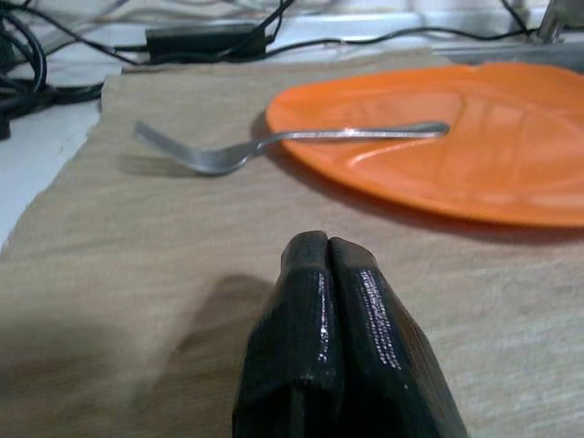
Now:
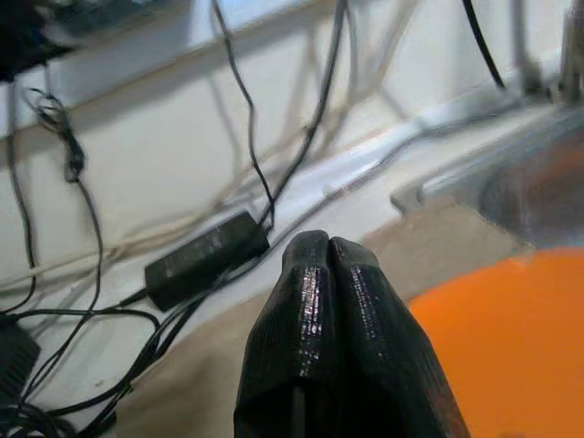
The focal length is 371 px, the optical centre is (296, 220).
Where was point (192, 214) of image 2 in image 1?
[206, 0]
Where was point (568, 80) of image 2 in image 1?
[547, 24]
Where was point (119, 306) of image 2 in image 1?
[112, 49]
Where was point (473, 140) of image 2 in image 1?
[458, 46]
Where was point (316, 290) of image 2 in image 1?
on the gripper
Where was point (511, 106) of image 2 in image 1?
[496, 37]
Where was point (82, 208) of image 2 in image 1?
out of view
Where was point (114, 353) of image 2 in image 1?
[99, 73]
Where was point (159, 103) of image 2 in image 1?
out of view
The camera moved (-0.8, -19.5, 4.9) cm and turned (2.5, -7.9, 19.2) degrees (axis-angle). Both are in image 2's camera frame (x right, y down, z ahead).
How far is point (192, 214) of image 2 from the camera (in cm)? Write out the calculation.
Same point in image 1: (206, 0)
Lens distortion: small
With the camera's turn undone = (206, 0) rotated by (-2.5, 7.9, -19.2) degrees = (199, 59)
Parallax in y = 59 - 214 = -155 px
Pixels from centre = 59 - 220 = -161 px
Depth = (focal length * move down - pixels from centre * move ahead) / parallax = (371 * (-19.5) - (-161) * 4.9) / (-155) = (-7234.5 - (-788.9)) / (-155) = -6445.6 / (-155) = 41.6 cm
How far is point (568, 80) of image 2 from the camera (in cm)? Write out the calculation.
Same point in image 1: (547, 24)
Lens distortion: small
With the camera's turn undone = (547, 24) rotated by (-2.5, 7.9, -19.2) degrees = (535, -58)
Parallax in y = -58 - 80 = -138 px
Pixels from centre = -58 - 220 = -278 px
Depth = (focal length * move down - pixels from centre * move ahead) / parallax = (371 * (-19.5) - (-278) * 4.9) / (-138) = (-7234.5 - (-1362.2)) / (-138) = -5872.3 / (-138) = 42.6 cm
